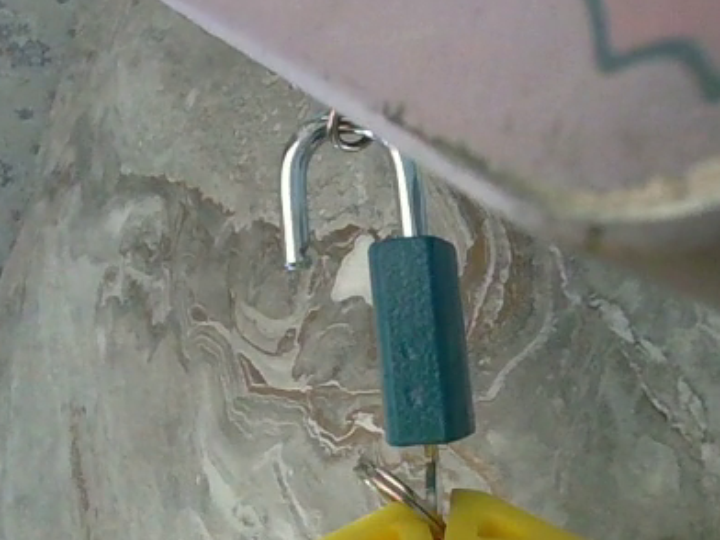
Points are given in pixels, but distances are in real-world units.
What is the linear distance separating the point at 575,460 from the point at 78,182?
42.1cm

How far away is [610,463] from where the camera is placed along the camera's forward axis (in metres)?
0.106

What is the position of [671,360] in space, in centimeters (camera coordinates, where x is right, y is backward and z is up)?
(4.6, -10.1, -1.3)

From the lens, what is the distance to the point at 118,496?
0.270 meters

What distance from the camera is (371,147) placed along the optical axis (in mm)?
186

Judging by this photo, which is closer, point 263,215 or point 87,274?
point 263,215

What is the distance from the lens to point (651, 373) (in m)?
0.104

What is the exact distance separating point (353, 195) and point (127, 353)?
15.6 cm

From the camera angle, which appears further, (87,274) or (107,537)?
(87,274)

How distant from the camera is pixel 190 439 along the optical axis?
23.2cm

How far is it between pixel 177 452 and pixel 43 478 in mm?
157

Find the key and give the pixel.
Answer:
(432, 463)

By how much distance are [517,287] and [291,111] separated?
126 mm

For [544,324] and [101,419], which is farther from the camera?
[101,419]

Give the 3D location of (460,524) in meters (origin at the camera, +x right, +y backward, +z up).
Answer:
(0.012, -0.081, -0.029)

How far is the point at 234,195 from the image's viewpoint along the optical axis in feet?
0.831

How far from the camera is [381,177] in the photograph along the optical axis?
179 millimetres

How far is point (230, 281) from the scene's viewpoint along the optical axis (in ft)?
0.776
